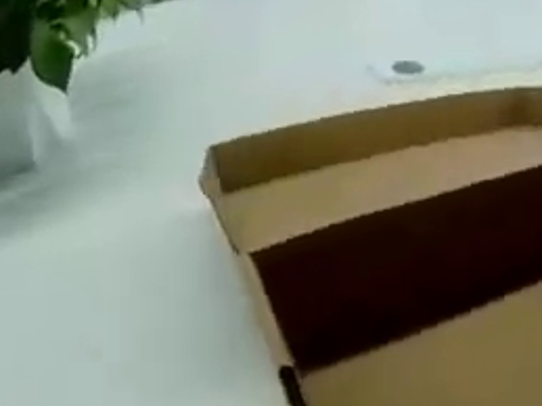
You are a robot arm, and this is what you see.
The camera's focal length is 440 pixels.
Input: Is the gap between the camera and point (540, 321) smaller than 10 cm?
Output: no
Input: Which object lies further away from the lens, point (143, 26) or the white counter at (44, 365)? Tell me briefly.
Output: I think point (143, 26).
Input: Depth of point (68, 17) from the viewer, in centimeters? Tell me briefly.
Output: I'd say 39.6 cm.
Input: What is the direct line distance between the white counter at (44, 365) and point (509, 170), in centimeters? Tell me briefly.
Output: It comes to 33.6 cm.
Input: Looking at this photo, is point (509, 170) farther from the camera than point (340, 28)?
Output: no
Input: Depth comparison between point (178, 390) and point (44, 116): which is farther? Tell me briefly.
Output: That would be point (44, 116).
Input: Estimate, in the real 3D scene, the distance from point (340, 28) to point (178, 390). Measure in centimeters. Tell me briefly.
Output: Estimated: 57.1 cm.
